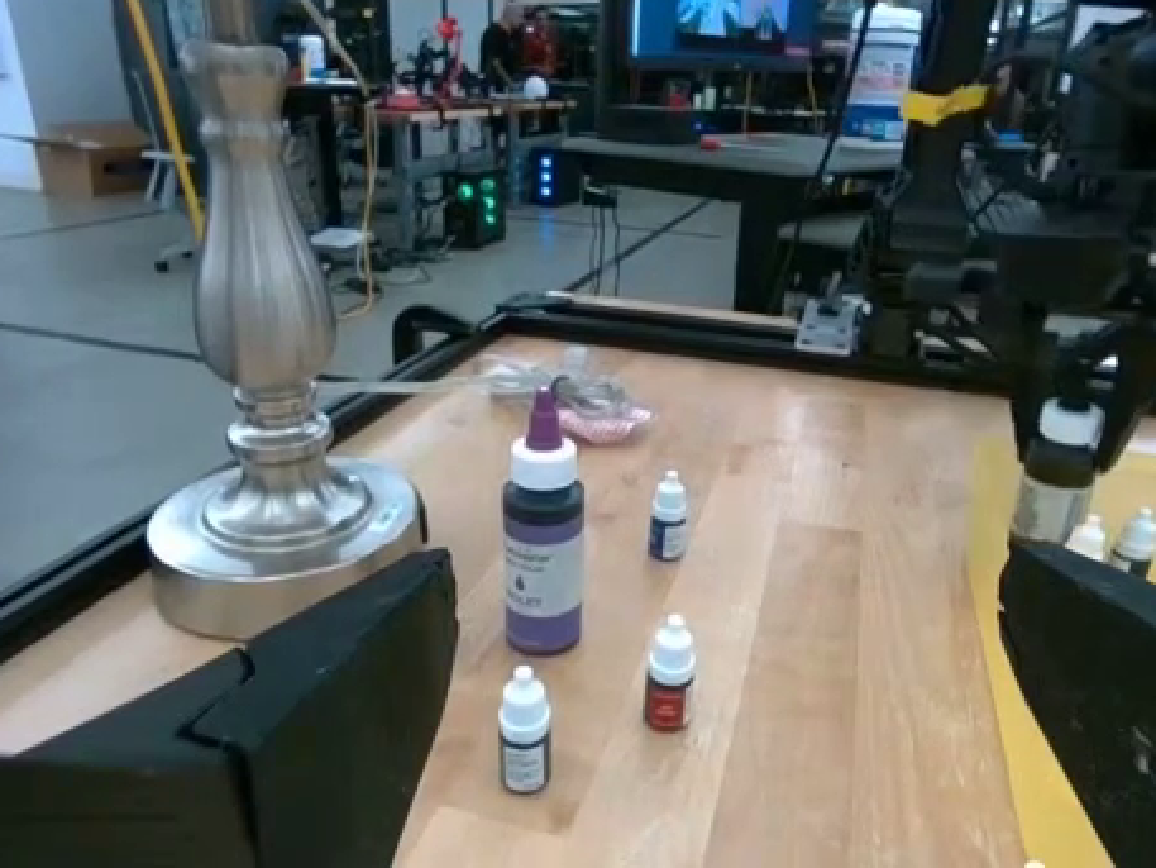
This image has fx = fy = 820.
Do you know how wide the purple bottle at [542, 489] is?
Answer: Around 3.2cm
